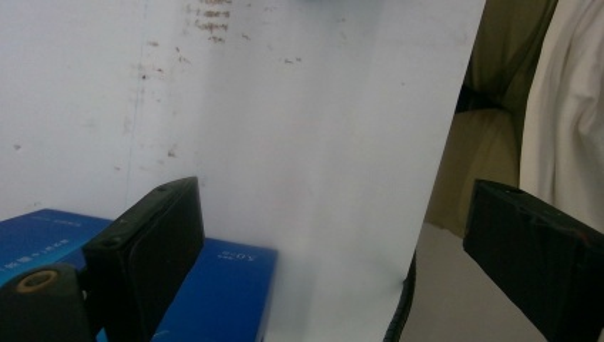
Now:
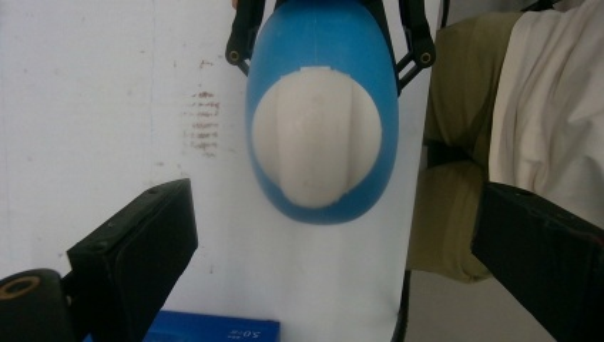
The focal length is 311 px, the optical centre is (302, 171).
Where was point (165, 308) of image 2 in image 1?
hidden
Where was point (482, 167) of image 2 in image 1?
[512, 113]
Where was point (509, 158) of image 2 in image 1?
[551, 97]
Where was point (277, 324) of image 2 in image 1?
[274, 252]
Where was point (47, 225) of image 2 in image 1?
[1, 108]
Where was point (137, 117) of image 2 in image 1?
out of view
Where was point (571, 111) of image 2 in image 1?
out of view
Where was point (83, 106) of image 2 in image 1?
out of view
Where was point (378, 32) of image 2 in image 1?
moved
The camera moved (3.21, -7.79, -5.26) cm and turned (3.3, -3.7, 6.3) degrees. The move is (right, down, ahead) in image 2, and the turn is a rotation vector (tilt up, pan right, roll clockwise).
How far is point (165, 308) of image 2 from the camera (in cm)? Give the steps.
In image 1: hidden, so can't triangulate
Depth ≈ 37.2 cm
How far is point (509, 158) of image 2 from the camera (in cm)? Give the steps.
In image 1: (551, 97)
Lens distortion: small
With the camera's turn undone = (551, 97) rotated by (-3.3, 3.7, -6.3) degrees = (572, 83)
Disparity in y = 83 − 158 = -75 px
Pixels from centre = 83 − 171 = -88 px
Depth = (focal length × move down − pixels from centre × move ahead) / disparity = (311 × (-7.79) − (-88) × (-5.26)) / (-75) = (-2422.69 − 462.88) / (-75) = -2885.57 / (-75) = 38.5 cm
